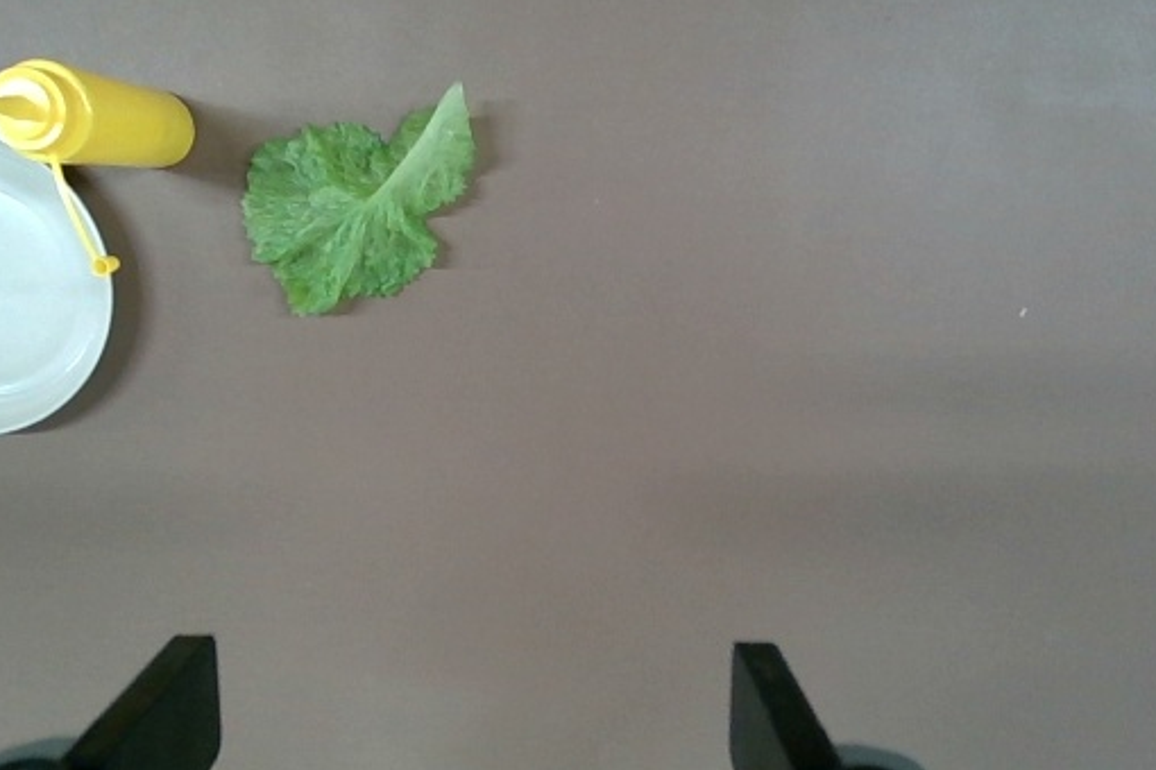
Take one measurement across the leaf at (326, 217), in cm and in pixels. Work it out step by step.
Physical size: about 14.5 cm
Edge pixels: (250, 240), (467, 176)
Size in pixels = sqrt((467 - 250)^2 + (240 - 176)^2) = 226 px
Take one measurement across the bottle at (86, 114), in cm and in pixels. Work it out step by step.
Physical size: about 4.8 cm
Edge pixels: (73, 164), (98, 74)
Size in pixels = sqrt((98 - 73)^2 + (164 - 74)^2) = 93 px
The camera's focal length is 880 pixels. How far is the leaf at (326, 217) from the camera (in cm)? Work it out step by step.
Depth = focal length * physical size / size in pixels = 880 * 14.5 / 226 = 56.5 cm
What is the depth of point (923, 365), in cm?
57.1
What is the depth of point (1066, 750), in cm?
62.1
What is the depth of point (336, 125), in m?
0.547
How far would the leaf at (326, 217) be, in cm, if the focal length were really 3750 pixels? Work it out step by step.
Depth = focal length * physical size / size in pixels = 3750 * 14.5 / 226 = 240.6 cm
